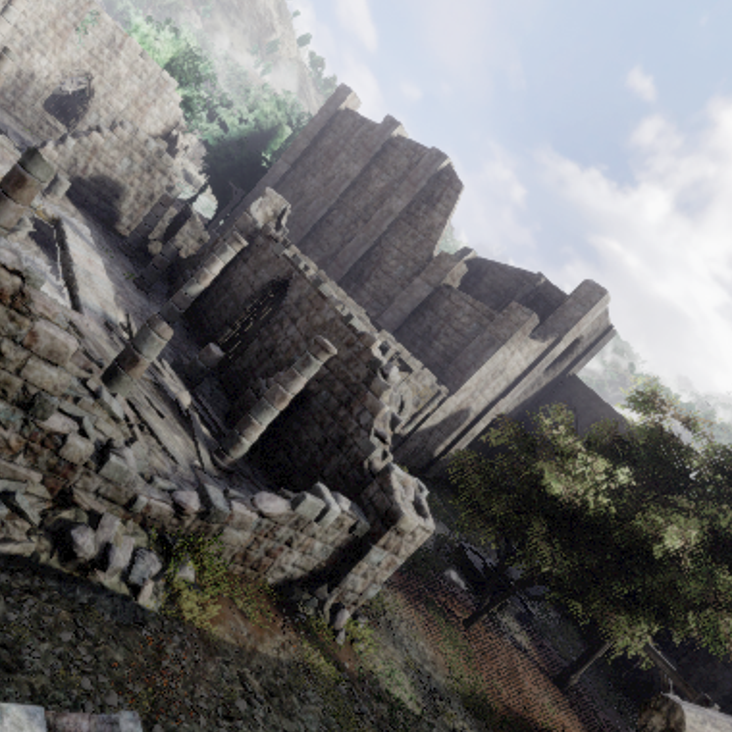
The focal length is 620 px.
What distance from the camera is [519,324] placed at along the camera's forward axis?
29969 mm

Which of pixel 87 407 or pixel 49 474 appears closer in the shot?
pixel 49 474

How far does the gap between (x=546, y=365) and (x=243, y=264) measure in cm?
1870

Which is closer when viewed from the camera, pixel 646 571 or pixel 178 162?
pixel 646 571

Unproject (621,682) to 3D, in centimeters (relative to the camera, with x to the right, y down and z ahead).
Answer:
(1168, 1473, 2883)

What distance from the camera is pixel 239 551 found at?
481 inches

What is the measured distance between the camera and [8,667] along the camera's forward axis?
701 centimetres

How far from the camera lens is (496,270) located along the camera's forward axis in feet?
139

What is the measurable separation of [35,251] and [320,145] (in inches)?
1019

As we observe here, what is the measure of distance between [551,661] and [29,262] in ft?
76.4

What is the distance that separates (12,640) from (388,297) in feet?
92.7

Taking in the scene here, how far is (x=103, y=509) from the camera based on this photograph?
990 centimetres

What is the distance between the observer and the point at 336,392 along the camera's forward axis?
17.0 m

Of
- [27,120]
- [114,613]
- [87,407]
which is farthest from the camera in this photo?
[27,120]

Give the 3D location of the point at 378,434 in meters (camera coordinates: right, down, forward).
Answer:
(0.26, 1.76, 15.53)

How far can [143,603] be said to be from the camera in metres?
9.59

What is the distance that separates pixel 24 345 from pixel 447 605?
16.8m

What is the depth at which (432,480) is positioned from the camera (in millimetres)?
35231

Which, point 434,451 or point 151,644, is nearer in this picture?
point 151,644

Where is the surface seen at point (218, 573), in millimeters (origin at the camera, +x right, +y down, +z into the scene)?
(-2760, 3861, 11023)

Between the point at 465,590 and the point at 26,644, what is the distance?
18661 mm

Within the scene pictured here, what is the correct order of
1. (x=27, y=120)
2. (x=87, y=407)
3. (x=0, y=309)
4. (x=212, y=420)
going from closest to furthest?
(x=0, y=309), (x=87, y=407), (x=212, y=420), (x=27, y=120)

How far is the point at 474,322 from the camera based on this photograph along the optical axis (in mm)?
31388
